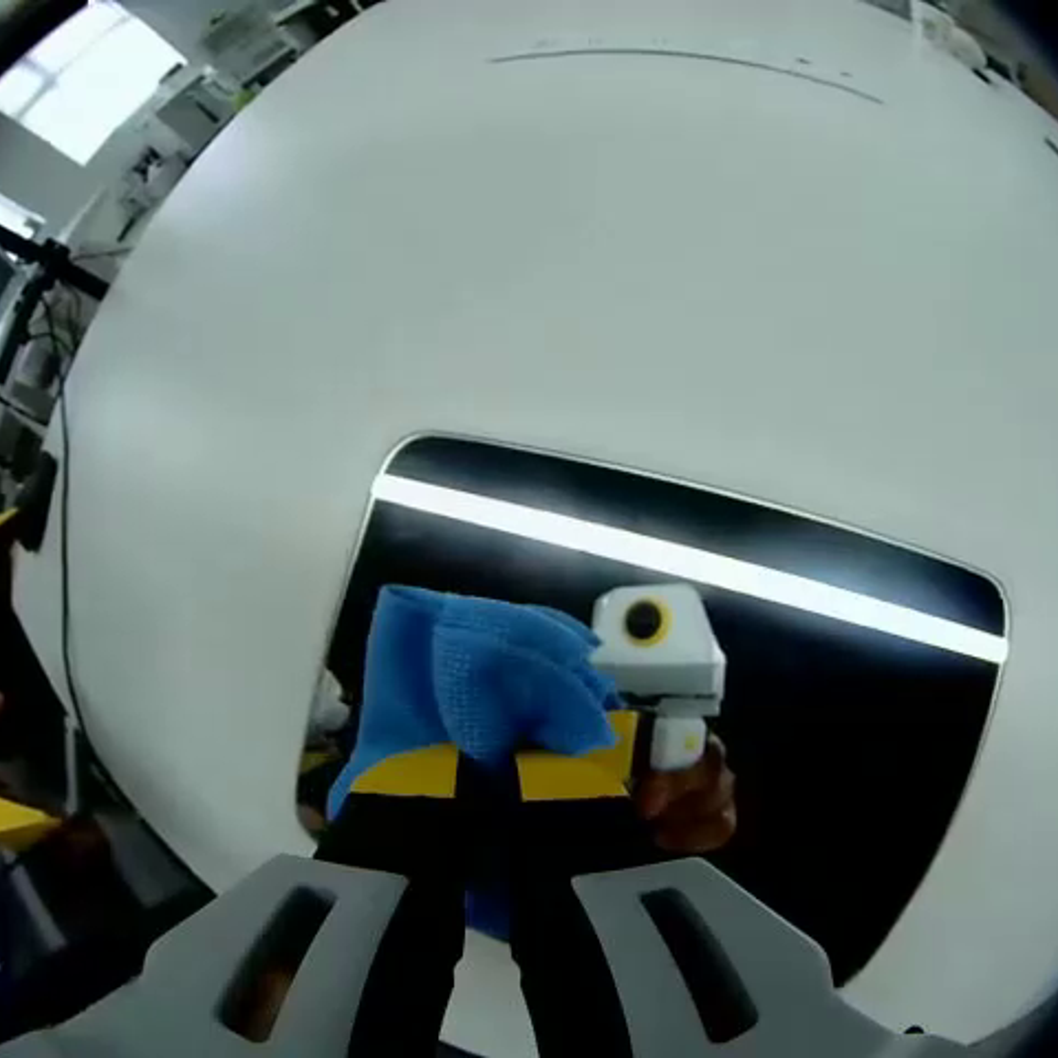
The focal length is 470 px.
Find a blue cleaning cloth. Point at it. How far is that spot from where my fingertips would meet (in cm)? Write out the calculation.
Where the fingertips would meet: at (505, 728), depth ≈ 12.8 cm
Blue cleaning cloth: at (490, 677), depth ≈ 10.1 cm
Ahead = object depth − fingertip depth = 10.1 − 12.8 = -2.7 cm
Right of the fingertips ≈ -0.6 cm
Down from the fingertips ≈ -2.4 cm
Total distance = √(ahead² + right² + down²) = √((-2.7)² + (-0.6)² + (-2.4)²) = 3.7 cm
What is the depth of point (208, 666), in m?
0.187
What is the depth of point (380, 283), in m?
0.190
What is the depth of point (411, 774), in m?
0.093
